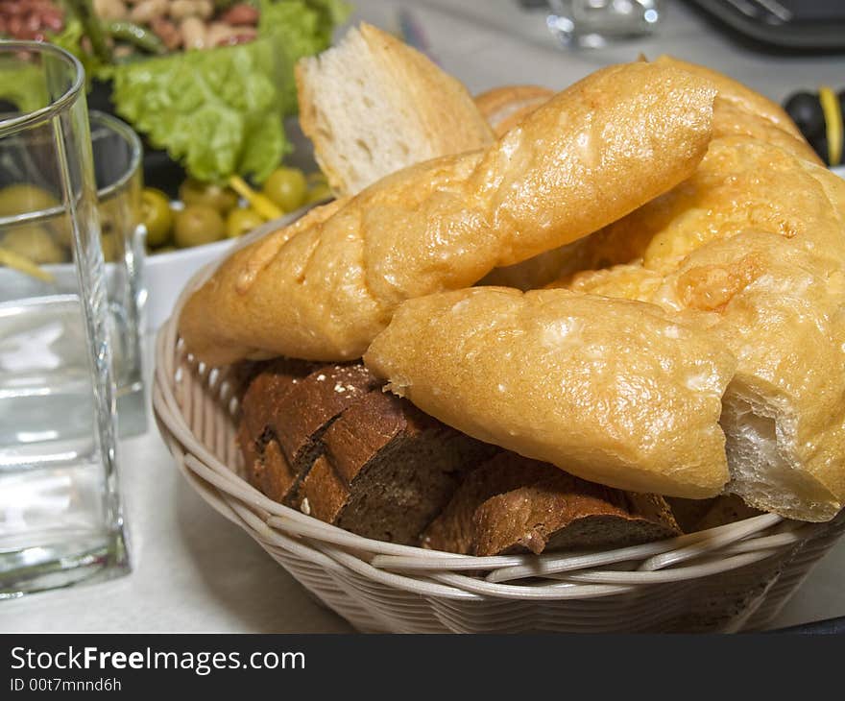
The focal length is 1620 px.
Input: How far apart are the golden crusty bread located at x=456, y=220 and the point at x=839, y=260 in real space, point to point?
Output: About 11.5 centimeters
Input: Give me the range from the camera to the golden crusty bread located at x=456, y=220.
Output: About 49.3 centimeters
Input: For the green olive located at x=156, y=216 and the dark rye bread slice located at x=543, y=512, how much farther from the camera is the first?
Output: About 27.4 centimeters
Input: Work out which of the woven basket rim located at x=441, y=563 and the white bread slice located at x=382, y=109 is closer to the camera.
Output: The woven basket rim
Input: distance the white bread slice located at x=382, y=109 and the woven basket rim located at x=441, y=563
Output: About 19.0 centimeters
